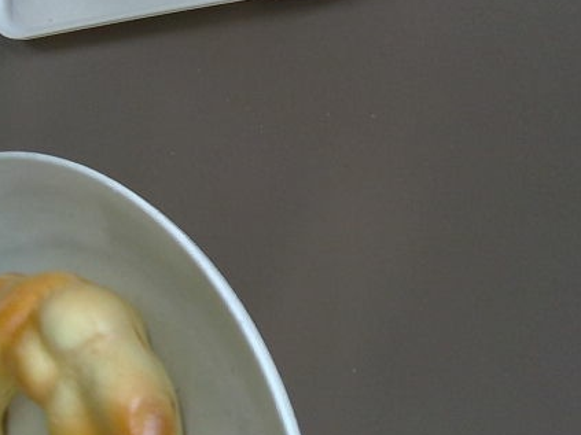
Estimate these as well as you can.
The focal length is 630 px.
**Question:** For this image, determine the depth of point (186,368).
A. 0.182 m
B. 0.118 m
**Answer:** A

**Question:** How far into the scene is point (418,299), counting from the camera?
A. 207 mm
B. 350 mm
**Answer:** B

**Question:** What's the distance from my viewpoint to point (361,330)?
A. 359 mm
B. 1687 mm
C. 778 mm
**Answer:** A

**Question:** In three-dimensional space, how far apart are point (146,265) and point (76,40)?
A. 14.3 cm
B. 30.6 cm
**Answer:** B

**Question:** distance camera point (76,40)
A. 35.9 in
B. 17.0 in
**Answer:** B

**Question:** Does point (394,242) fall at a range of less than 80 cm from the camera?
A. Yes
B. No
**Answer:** A

